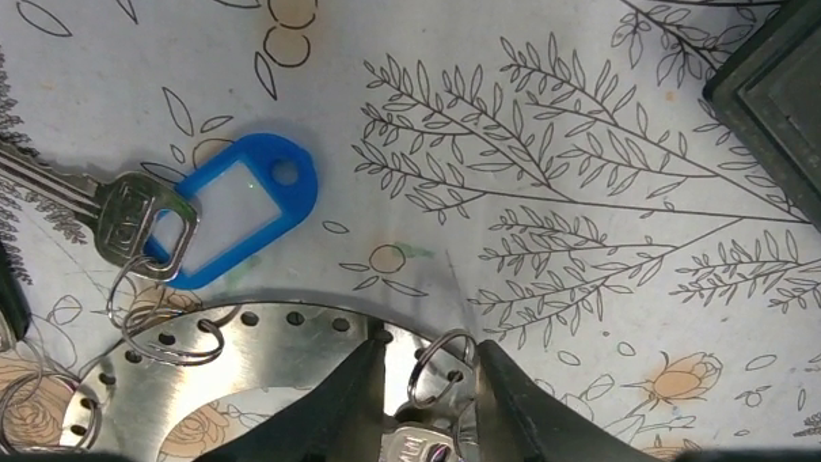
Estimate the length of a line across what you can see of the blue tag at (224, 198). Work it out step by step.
True span ≈ 2.2 cm
Edge pixels: (202, 165), (258, 250)
Apparent span = √((258 − 202)² + (250 − 165)²) = 102 px
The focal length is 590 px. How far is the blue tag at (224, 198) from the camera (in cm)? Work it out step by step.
Depth = focal length × true span / apparent span = 590 × 2.2 / 102 = 12.7 cm
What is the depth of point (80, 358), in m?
0.154
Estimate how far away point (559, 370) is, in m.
0.162
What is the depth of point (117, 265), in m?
0.137
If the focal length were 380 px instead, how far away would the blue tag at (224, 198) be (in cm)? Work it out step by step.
Depth = focal length × true span / apparent span = 380 × 2.2 / 102 = 8.2 cm
